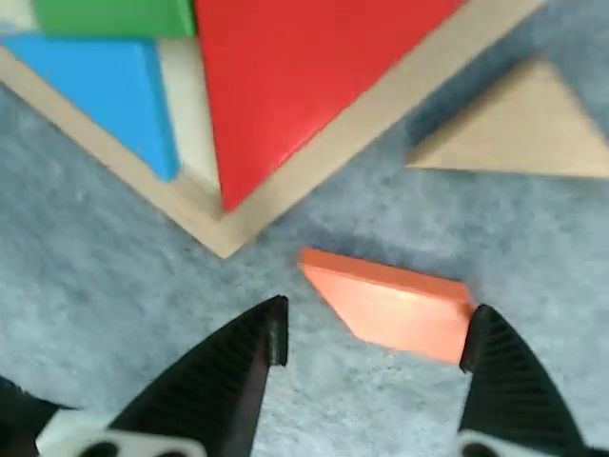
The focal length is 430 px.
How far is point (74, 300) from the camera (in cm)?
15.6
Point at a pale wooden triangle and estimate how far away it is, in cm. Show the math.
Pixel: (519, 143)
Endpoints: (507, 172), (512, 69)
Size in the image = √((512 - 507)² + (172 - 69)²) = 103 px
Physical size ≈ 2.1 cm
Depth = focal length · physical size / size in the image = 430 · 2.1 / 103 = 8.8 cm
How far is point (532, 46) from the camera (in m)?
0.09
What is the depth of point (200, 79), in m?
0.10
